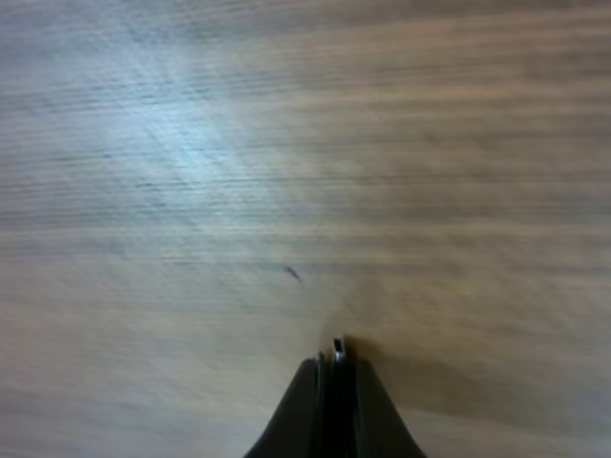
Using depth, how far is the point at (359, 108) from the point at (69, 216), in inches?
3.2
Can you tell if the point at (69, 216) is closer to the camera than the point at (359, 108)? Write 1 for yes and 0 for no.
0
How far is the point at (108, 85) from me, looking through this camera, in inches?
4.1
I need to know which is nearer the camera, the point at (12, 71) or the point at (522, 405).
point at (522, 405)
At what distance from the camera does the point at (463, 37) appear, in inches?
3.2
